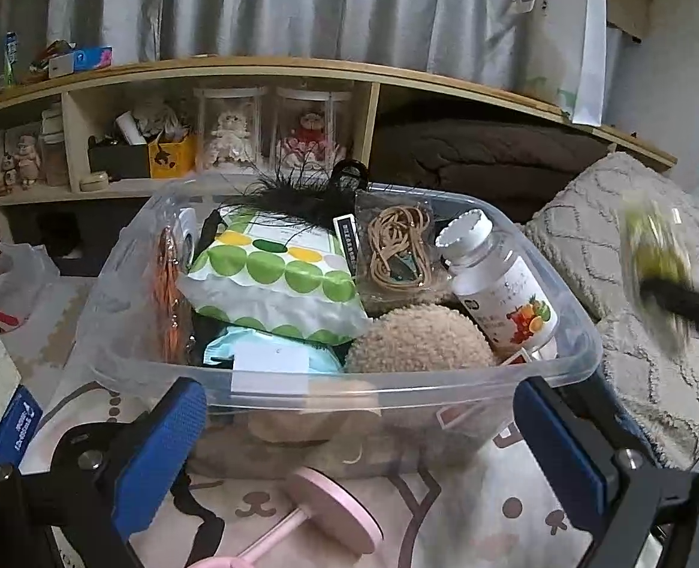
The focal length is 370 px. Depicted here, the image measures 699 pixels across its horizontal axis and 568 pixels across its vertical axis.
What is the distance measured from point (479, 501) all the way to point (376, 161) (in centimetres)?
65.5

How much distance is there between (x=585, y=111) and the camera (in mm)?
678

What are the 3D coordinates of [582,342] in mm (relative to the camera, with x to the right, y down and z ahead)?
(184, 47, 246)

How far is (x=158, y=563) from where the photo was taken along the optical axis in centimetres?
21.0

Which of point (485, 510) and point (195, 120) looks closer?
point (485, 510)

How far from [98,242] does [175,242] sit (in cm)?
72.4

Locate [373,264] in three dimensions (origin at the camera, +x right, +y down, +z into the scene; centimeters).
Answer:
(1.7, -1.5, 27.1)

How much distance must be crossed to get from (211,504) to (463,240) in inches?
12.38

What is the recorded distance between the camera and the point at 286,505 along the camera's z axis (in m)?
0.291

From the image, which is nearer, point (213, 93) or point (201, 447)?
point (201, 447)

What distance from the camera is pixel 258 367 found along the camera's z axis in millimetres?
204

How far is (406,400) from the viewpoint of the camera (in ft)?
0.643

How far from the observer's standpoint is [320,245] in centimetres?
29.1

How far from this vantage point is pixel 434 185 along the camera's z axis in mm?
719

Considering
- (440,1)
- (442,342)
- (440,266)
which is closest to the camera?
(442,342)

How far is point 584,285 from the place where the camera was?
1.974ft

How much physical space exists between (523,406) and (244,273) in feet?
0.623
